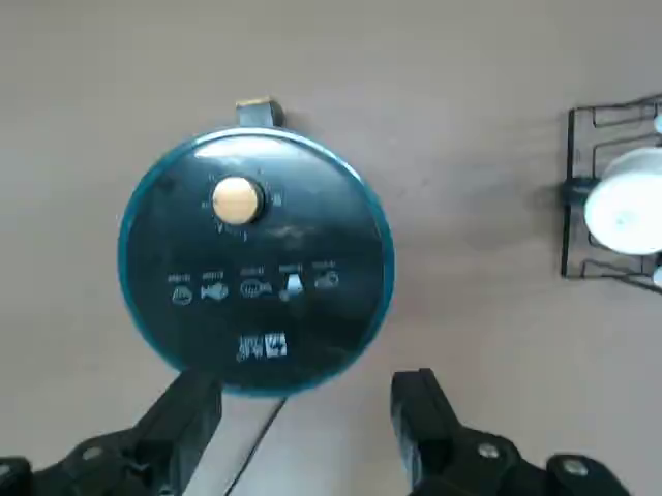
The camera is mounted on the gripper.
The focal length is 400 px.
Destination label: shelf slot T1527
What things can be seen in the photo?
A round appliance with a dial, a cord, a black wire rack, white items and black gripper fingers.

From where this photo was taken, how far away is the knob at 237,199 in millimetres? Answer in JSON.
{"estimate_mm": 270}

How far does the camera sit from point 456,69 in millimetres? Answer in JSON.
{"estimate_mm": 514}

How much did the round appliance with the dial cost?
Can't tell from the photo.

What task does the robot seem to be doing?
The gripper seems to be approaching a round kitchen appliance, perhaps to handle it or turn its dial, but the exact task isn't clear.

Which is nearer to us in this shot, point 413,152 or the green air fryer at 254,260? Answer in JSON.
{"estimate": "green air fryer at 254,260"}

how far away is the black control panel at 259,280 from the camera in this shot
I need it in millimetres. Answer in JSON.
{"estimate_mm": 300}

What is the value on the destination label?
T1527

